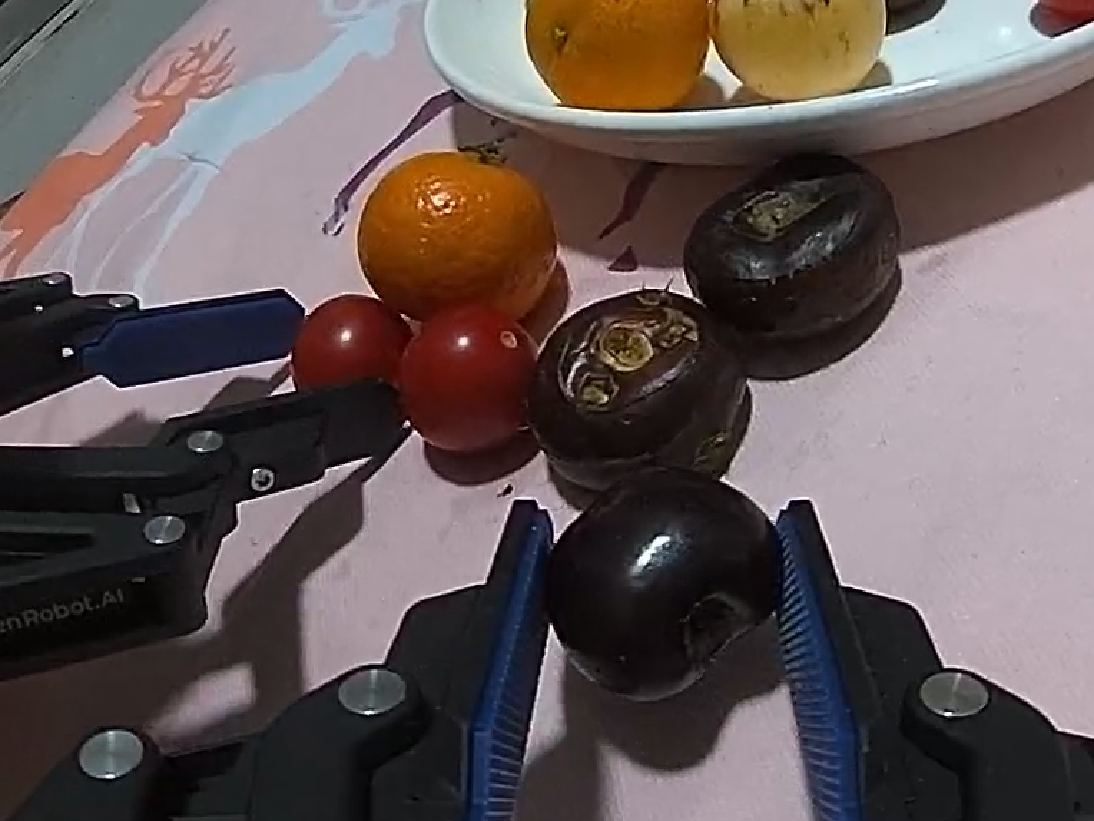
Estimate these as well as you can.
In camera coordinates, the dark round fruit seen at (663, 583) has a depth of 11cm.
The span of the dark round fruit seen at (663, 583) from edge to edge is 3cm.
